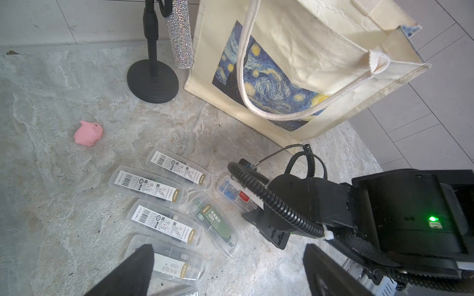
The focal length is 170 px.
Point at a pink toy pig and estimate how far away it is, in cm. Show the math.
Position in the image: (88, 133)
Opposite edges: (85, 145), (92, 122)
Span in pixels = sqrt((92 - 85)^2 + (145 - 122)^2) = 24 px
Real span: about 4.1 cm
Distance from the camera = focal length * real span / span in pixels = 170 * 4.1 / 24 = 29.0 cm
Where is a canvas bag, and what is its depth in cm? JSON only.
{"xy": [308, 51], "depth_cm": 22.3}
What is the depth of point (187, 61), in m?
0.317
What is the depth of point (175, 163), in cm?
33.2
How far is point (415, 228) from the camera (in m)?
0.138
